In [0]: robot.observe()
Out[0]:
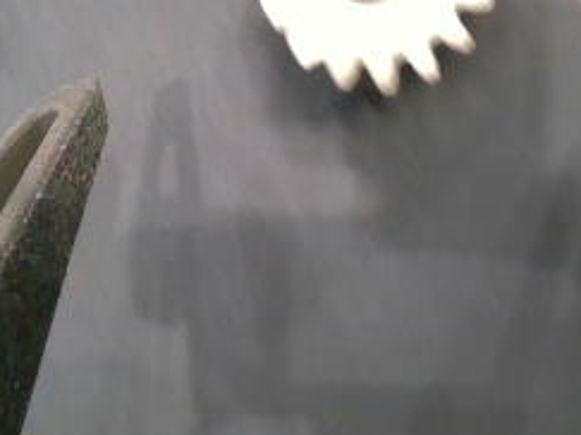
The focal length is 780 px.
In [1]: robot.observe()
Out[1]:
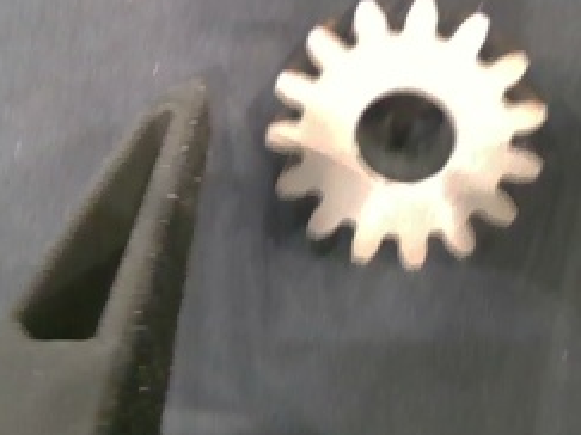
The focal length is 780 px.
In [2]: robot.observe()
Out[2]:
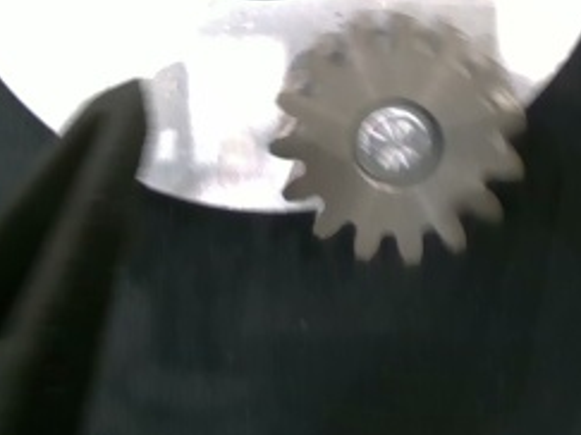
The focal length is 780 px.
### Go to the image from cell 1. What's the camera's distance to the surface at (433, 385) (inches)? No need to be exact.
6

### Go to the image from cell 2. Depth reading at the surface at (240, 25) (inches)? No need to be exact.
6

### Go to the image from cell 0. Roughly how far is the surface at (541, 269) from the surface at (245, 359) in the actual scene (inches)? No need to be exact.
3

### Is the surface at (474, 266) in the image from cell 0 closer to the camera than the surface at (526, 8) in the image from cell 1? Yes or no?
no

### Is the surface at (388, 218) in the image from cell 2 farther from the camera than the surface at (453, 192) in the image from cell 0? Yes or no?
no

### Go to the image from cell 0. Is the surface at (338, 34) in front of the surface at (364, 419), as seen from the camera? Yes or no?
yes

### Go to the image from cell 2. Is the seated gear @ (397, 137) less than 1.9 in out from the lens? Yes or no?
no

